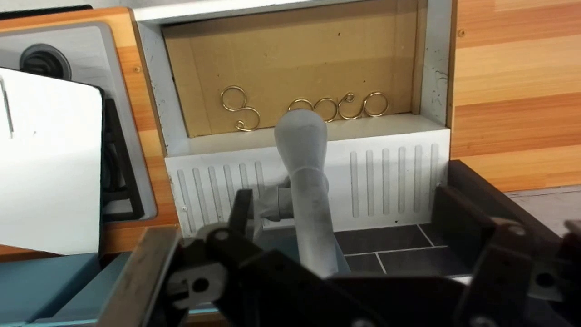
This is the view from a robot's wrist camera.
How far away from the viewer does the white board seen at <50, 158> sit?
0.363 metres.

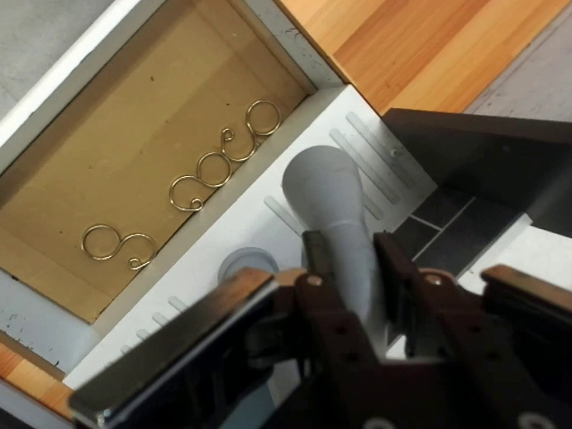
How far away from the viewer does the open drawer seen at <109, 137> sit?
0.417 metres.

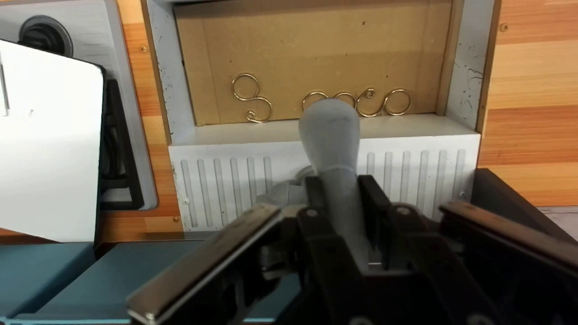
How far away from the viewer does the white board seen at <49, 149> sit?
0.344 metres.

